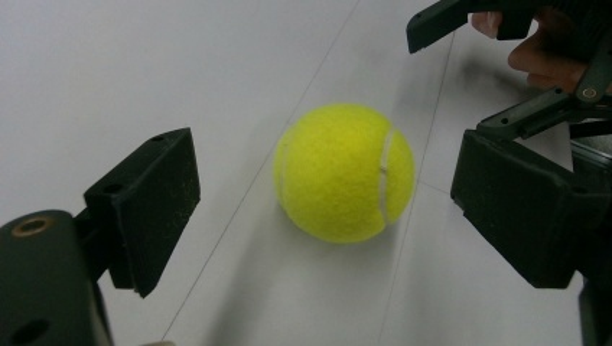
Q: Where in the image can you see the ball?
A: [344, 173]
